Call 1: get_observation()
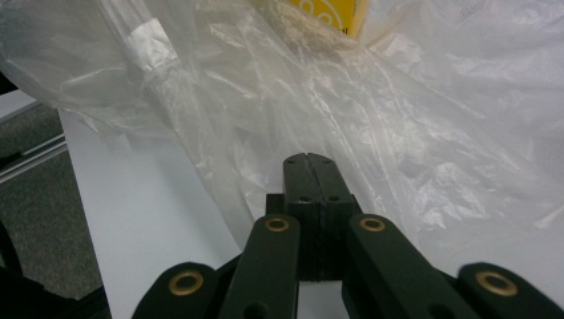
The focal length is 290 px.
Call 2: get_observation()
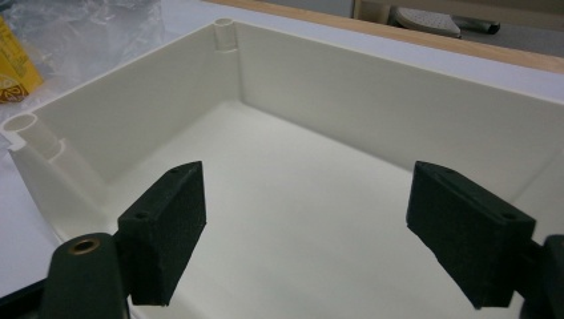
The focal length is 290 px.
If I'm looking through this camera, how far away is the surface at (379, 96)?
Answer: ~214 millimeters
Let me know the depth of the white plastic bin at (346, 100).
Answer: ~231 millimeters
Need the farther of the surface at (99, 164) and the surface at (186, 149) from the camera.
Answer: The surface at (186, 149)
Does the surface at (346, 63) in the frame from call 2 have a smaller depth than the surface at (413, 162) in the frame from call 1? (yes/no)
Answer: No
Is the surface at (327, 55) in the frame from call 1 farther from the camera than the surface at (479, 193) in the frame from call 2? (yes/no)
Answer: Yes
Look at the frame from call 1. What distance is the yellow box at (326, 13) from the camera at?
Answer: ~132 millimeters
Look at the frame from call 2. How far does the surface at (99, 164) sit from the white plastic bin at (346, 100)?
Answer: ~195 millimeters
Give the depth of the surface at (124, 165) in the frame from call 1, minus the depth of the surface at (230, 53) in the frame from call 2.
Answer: -135 millimeters
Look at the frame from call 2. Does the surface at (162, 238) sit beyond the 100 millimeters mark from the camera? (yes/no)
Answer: No
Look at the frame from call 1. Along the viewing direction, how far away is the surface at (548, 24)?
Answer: ~142 millimeters
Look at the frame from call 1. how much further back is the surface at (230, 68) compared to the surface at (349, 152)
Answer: ~25 millimeters
